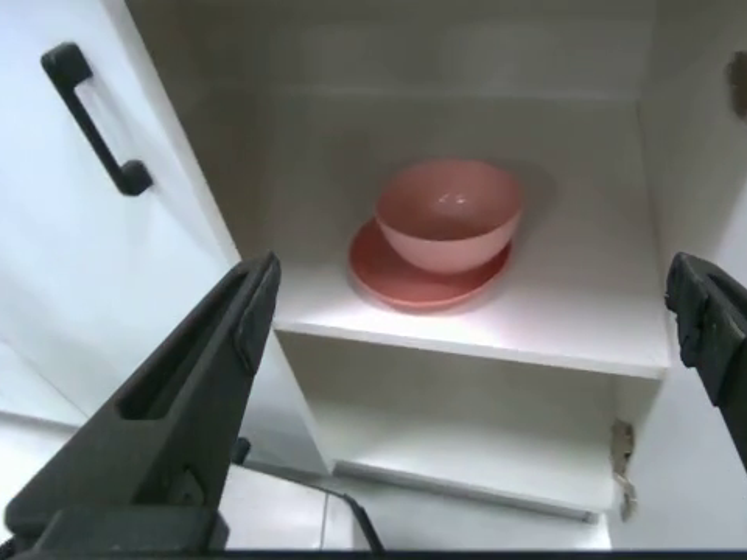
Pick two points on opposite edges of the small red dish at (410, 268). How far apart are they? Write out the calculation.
Real size ≈ 14.3 cm
Opposite edges: (350, 258), (489, 283)
Size in the image = sqrt((489 - 350)^2 + (283 - 258)^2) = 141 px
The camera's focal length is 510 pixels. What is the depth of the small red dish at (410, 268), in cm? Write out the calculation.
Depth = focal length * real size / size in the image = 510 * 14.3 / 141 = 51.7 cm
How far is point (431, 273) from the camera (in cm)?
48.2
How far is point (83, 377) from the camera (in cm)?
60.3
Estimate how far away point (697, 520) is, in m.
0.40
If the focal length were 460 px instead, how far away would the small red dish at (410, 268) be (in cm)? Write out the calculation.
Depth = focal length * real size / size in the image = 460 * 14.3 / 141 = 46.7 cm
